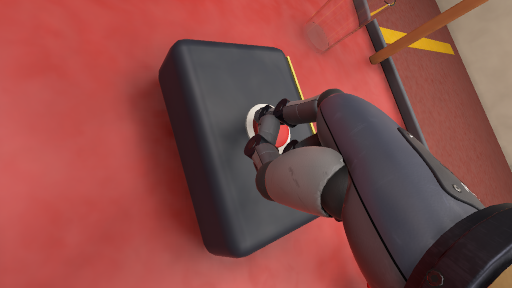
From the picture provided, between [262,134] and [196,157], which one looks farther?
[196,157]

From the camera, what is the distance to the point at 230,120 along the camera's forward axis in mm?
225

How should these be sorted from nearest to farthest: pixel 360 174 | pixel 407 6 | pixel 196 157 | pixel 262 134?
pixel 360 174, pixel 262 134, pixel 196 157, pixel 407 6

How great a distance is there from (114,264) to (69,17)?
0.746ft

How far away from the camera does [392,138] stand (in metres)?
0.095

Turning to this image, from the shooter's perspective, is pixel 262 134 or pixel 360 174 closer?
pixel 360 174

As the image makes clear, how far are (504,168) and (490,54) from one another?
75.88 inches

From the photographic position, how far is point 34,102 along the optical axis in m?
0.207

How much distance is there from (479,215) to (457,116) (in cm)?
448.1

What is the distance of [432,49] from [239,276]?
15.160ft

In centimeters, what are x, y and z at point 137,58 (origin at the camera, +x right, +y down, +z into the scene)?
(-12.4, -8.9, 26.7)

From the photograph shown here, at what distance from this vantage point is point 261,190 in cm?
13.4

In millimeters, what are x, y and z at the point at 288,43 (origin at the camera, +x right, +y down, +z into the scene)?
(53, -165, 421)

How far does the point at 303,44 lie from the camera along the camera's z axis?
0.444 meters

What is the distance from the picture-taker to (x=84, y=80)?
23.3 centimetres

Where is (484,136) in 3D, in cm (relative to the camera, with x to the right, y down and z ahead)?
(361.8, -11.9, 405.1)

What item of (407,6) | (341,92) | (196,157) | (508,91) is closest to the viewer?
(341,92)

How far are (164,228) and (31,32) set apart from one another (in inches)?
8.09

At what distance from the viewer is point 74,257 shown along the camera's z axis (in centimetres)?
19.4

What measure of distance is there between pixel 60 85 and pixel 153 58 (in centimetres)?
9.1

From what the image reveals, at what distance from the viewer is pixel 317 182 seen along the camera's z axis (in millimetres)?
97

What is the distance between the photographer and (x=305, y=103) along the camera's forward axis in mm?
151
